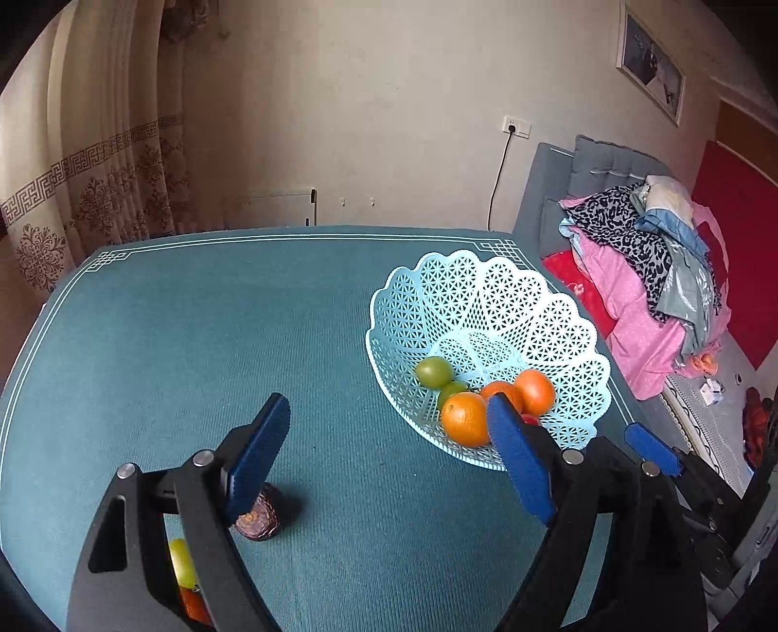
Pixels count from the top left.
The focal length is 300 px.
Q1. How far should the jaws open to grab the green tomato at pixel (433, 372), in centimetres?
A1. About 2.8 centimetres

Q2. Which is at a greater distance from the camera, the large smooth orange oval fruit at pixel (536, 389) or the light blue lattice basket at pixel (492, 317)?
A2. The light blue lattice basket

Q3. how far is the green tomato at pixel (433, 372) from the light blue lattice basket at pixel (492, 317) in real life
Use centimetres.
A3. About 11.6 centimetres

